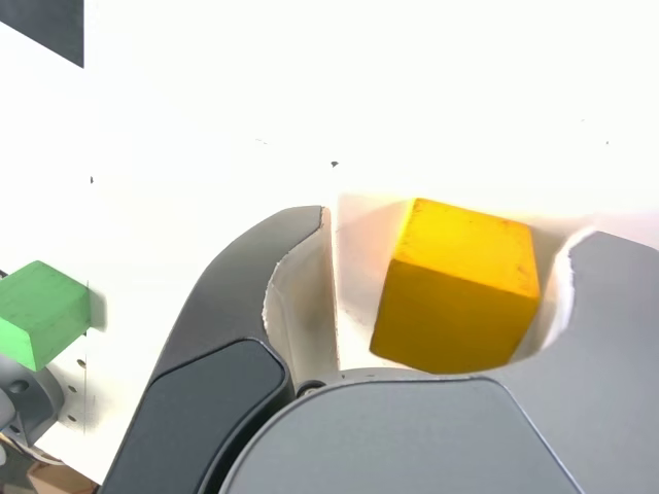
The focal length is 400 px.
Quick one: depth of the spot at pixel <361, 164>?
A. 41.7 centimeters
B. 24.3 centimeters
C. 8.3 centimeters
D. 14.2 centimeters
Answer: D.
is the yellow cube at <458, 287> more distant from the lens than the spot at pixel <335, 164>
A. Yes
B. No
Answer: B.
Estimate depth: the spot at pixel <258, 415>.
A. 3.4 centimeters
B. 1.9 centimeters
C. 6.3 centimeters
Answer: C.
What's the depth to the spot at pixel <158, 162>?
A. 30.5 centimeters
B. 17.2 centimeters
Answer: B.
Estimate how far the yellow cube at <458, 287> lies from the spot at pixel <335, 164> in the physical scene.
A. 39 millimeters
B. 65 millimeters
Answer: B.
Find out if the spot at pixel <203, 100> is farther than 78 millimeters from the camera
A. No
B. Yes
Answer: B.
